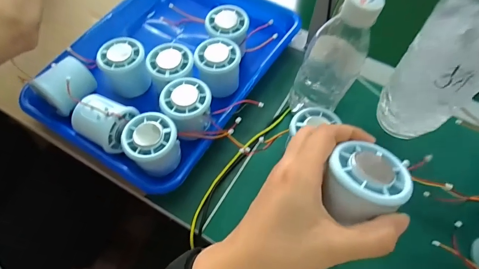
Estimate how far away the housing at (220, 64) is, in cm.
41.7
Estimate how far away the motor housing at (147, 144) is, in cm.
35.7
